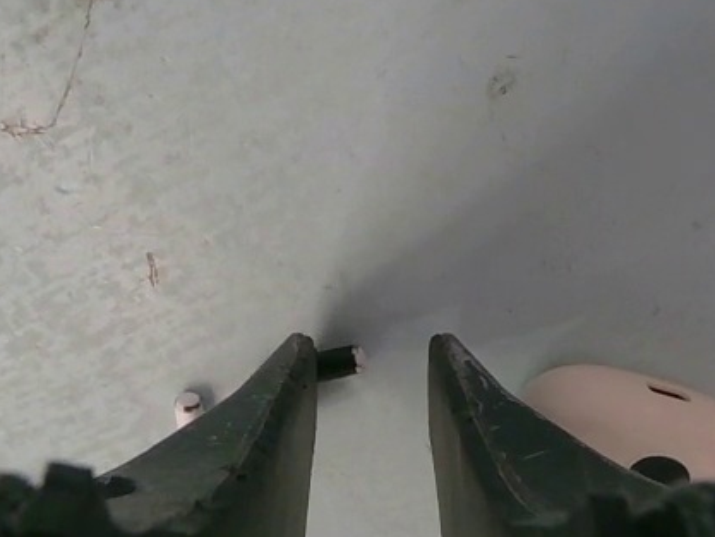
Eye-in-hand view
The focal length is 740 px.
So how far away from us is the spot at pixel (705, 390) in this picture?
Options: 22.8 cm | 15.6 cm
Answer: 15.6 cm
how far behind the beige case at (642, 429), depth-wise, is the spot at pixel (431, 489)?
Options: 5.2 cm | 10.9 cm | 2.5 cm | 1.2 cm
Answer: 2.5 cm
Please estimate how far the black earbud at (338, 355) lies from the spot at pixel (124, 107).
Options: 6.5 cm | 4.0 cm | 10.5 cm
Answer: 6.5 cm
